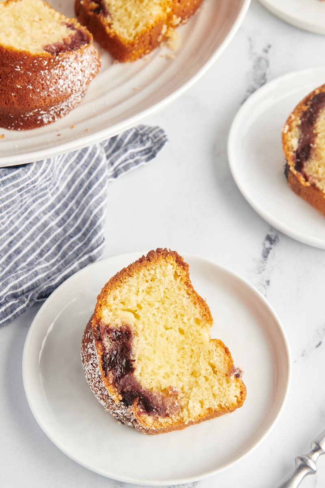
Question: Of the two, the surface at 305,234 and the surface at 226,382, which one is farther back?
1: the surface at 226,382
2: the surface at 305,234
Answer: 2: the surface at 305,234

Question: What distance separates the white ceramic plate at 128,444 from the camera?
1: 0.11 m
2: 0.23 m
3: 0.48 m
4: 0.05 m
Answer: 3: 0.48 m

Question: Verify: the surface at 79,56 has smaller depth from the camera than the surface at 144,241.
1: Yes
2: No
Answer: 1: Yes

